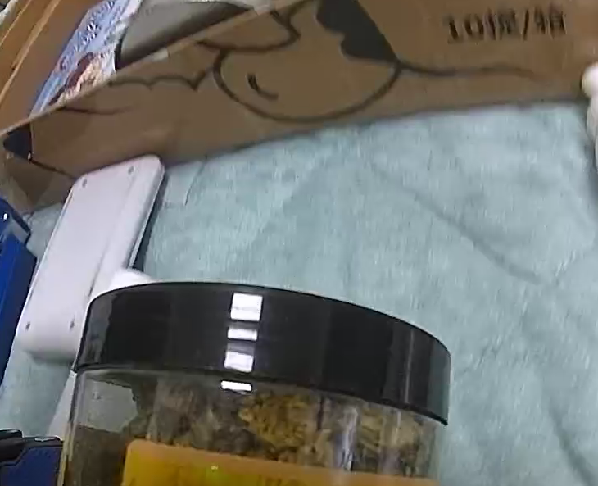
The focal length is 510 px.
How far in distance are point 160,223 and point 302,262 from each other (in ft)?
0.272

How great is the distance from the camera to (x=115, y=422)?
0.071 meters

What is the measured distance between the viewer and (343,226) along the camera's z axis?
19.2 centimetres

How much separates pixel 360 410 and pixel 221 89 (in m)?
0.164

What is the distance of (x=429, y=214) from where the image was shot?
0.589 ft

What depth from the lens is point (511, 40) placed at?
0.161 metres

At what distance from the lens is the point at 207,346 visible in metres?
0.071

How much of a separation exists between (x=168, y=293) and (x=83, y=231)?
0.577ft

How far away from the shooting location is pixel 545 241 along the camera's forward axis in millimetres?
156

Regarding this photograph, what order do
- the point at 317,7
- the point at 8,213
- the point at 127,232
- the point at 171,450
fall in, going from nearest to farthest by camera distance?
the point at 171,450 < the point at 317,7 < the point at 127,232 < the point at 8,213

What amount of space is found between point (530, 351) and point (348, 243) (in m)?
0.077

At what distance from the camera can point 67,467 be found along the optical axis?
7.6cm

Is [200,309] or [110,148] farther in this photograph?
[110,148]

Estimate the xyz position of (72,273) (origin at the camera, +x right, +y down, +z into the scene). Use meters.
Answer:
(-0.104, 0.011, 0.217)

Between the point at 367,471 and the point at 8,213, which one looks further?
the point at 8,213

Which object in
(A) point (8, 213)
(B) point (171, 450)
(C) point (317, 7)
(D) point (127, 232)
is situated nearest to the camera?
(B) point (171, 450)

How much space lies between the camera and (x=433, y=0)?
0.507 feet

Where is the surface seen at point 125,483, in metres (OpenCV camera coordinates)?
(-0.026, 0.035, 0.066)

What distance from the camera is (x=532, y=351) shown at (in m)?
0.138

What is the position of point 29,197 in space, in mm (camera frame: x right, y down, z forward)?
(-165, -36, 283)

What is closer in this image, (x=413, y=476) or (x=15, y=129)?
(x=413, y=476)

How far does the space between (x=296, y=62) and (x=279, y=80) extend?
12 millimetres
